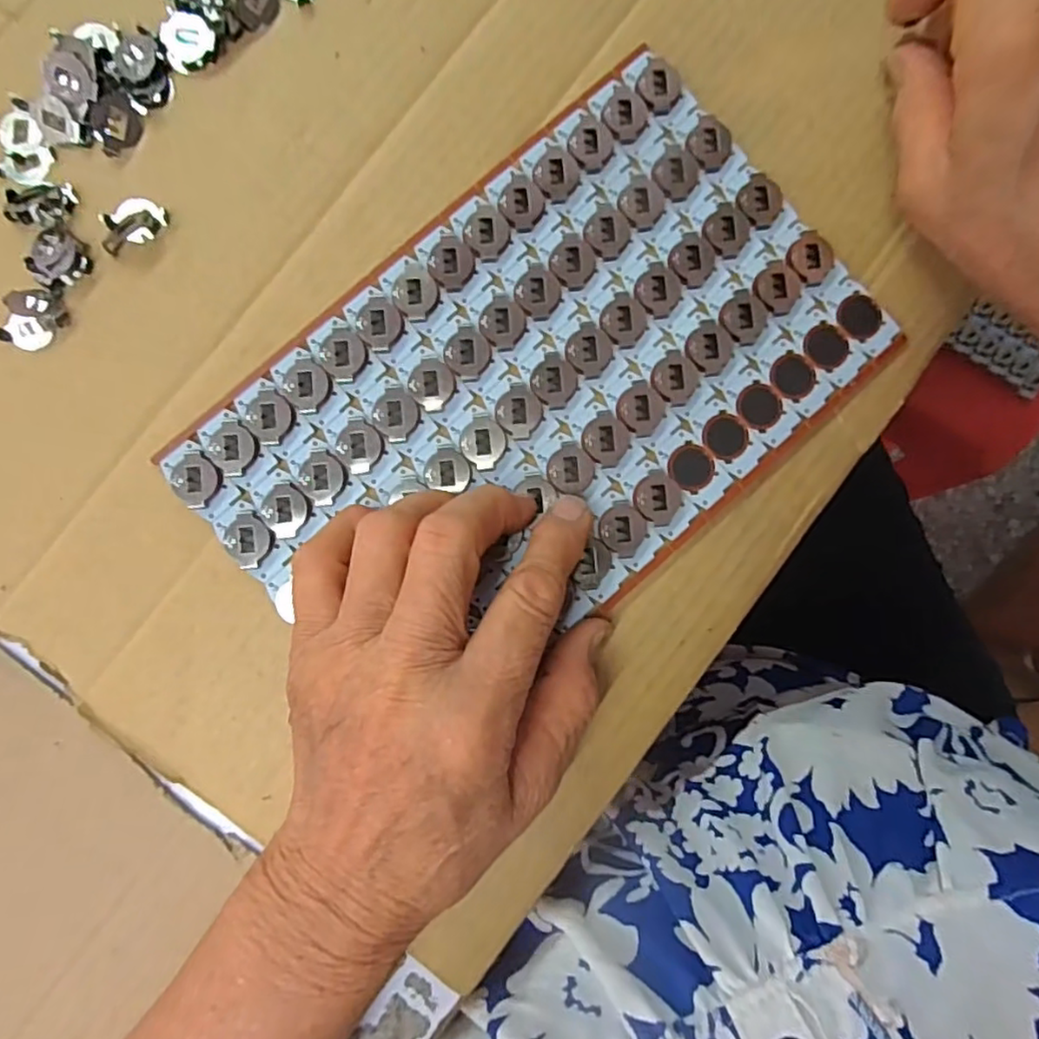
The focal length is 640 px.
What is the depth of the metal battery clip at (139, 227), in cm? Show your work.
Opposite edges: (101, 243), (169, 215)
Physical span ≈ 2.8 cm
Span in the image = √((169 - 101)² + (243 - 215)²) = 74 px
Depth = focal length · physical span / span in the image = 640 · 2.8 / 74 = 24.2 cm
